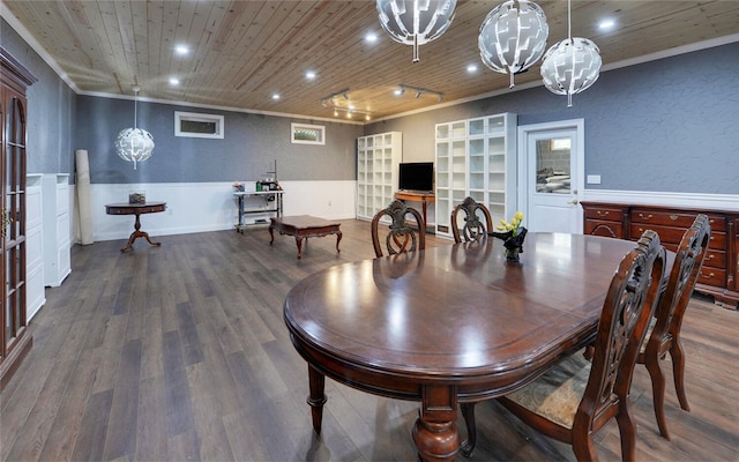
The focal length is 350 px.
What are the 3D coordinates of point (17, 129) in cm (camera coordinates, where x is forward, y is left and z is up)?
(235, 235, 68)

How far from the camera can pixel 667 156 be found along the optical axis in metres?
4.18

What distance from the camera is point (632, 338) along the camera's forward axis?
1201mm

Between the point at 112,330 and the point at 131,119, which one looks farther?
the point at 131,119

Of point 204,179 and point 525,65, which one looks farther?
point 204,179

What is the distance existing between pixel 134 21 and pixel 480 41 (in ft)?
11.0

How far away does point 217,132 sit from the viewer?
7770 millimetres

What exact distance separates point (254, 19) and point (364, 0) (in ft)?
3.65

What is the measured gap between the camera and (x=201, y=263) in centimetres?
497

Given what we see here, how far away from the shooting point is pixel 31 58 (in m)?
3.96

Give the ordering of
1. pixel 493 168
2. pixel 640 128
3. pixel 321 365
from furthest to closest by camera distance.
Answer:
1. pixel 493 168
2. pixel 640 128
3. pixel 321 365

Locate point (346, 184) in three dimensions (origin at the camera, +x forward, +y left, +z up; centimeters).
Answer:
(973, 62, 130)

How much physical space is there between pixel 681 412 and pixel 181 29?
4976 millimetres

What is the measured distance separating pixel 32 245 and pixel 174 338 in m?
1.62

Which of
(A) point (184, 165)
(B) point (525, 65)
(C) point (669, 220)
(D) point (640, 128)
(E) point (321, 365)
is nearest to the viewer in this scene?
(E) point (321, 365)

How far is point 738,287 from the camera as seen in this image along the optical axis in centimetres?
328

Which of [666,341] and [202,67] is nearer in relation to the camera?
[666,341]

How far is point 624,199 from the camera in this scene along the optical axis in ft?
15.1

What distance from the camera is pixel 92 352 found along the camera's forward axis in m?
2.47

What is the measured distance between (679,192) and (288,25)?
188 inches

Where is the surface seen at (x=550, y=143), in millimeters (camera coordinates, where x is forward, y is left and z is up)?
(5465, -2812, 1356)

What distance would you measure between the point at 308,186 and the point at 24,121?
668cm

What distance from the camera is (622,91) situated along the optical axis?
14.9ft
